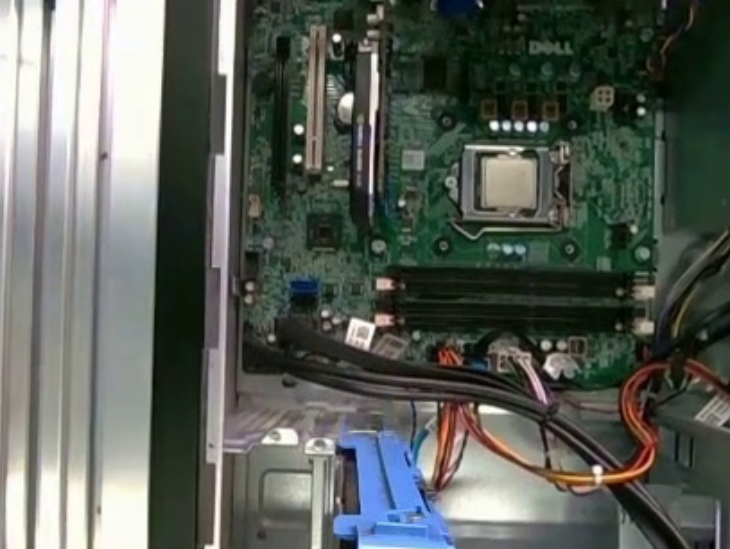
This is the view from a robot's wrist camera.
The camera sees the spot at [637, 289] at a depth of 40.9 centimetres.
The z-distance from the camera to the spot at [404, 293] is 41.8 centimetres.
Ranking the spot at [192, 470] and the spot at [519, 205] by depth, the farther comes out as the spot at [519, 205].
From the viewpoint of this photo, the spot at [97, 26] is 45.8 centimetres away.
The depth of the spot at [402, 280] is 41.8 centimetres.
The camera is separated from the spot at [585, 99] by 43.2 centimetres.
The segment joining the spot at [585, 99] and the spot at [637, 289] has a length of 11.8 centimetres.
